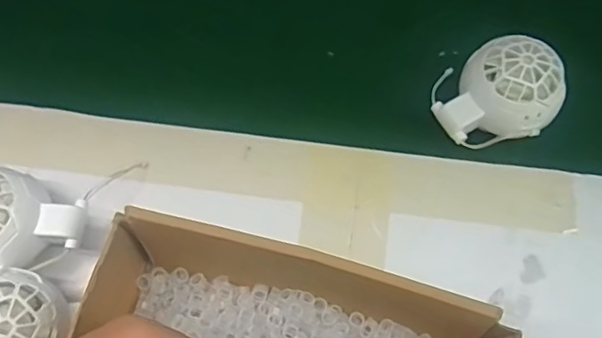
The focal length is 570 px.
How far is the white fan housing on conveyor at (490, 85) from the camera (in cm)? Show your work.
Endpoints: (431, 91), (566, 91)
Physical span ≈ 8.5 cm
Apparent span = 566 - 431 = 135 px
Depth = focal length · physical span / apparent span = 570 · 8.5 / 135 = 35.9 cm
